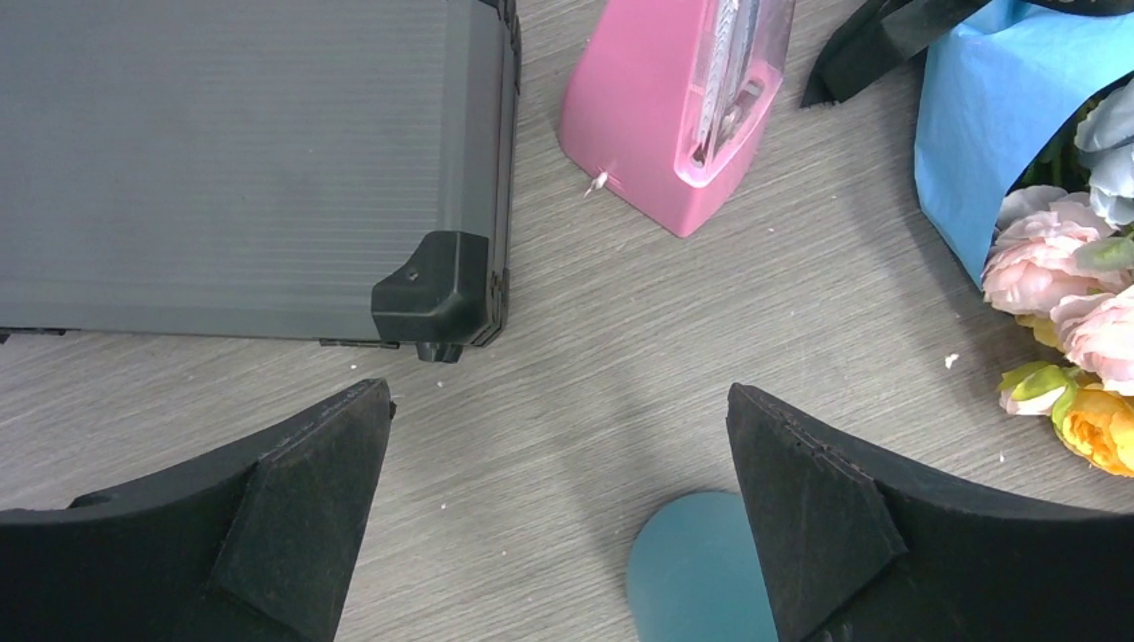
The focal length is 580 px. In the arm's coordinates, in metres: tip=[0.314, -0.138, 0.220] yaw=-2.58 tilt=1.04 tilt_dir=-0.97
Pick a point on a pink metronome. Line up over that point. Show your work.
Pink metronome: at (678, 72)
Going straight down, the gripper lands at: (577, 408)
Gap right in the image: about 0.045 m
Gap up in the image: about 0.132 m
Image right, in the arm's axes = (cos(yaw), sin(yaw)) = (cos(-2.58), sin(-2.58)) = (-0.846, -0.533)
Image up, in the arm's axes = (-sin(yaw), cos(yaw)) = (0.533, -0.846)
Move = gap right * image right + gap up * image up = 0.045 * (-0.846, -0.533) + 0.132 * (0.533, -0.846) = (0.032, -0.136) m
Target = tip + move = (0.314, -0.138) + (0.032, -0.136) = (0.346, -0.274) m
Distance to move = sqrt(0.032^2 + (-0.136)^2) = 0.140 m
Already lined up (within 0.02 m)? 0.140 >= 0.02, so no
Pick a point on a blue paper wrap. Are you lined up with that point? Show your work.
Blue paper wrap: at (1029, 59)
Going straight down, the gripper lands at: (577, 408)
Gap right in the image: about 0.210 m
Gap up in the image: about 0.156 m
Image right, in the arm's axes = (cos(yaw), sin(yaw)) = (cos(-2.58), sin(-2.58)) = (-0.846, -0.533)
Image up, in the arm's axes = (-sin(yaw), cos(yaw)) = (0.533, -0.846)
Move = gap right * image right + gap up * image up = 0.210 * (-0.846, -0.533) + 0.156 * (0.533, -0.846) = (-0.095, -0.244) m
Target = tip + move = (0.314, -0.138) + (-0.095, -0.244) = (0.219, -0.382) m
Distance to move = sqrt((-0.095)^2 + (-0.244)^2) = 0.262 m
Lined up (within 0.02 m)? 0.262 >= 0.02, so no
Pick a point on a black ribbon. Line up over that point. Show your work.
Black ribbon: at (891, 30)
Going straight down, the gripper lands at: (577, 408)
Gap right in the image: about 0.169 m
Gap up in the image: about 0.197 m
Image right, in the arm's axes = (cos(yaw), sin(yaw)) = (cos(-2.58), sin(-2.58)) = (-0.846, -0.533)
Image up, in the arm's axes = (-sin(yaw), cos(yaw)) = (0.533, -0.846)
Move = gap right * image right + gap up * image up = 0.169 * (-0.846, -0.533) + 0.197 * (0.533, -0.846) = (-0.038, -0.257) m
Target = tip + move = (0.314, -0.138) + (-0.038, -0.257) = (0.276, -0.395) m
Distance to move = sqrt((-0.038)^2 + (-0.257)^2) = 0.260 m
Already lined up (within 0.02 m)? 0.260 >= 0.02, so no
